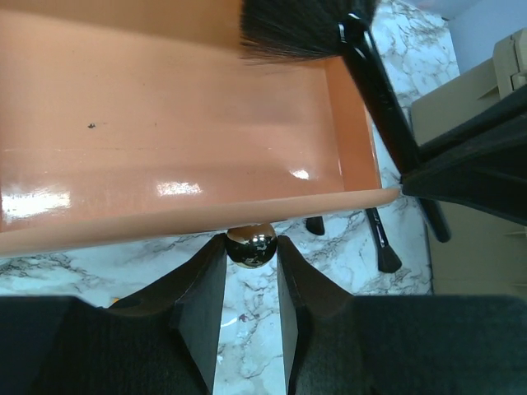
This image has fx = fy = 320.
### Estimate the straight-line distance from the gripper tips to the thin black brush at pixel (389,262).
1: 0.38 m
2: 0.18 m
1

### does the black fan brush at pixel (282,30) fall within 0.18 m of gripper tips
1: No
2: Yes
2

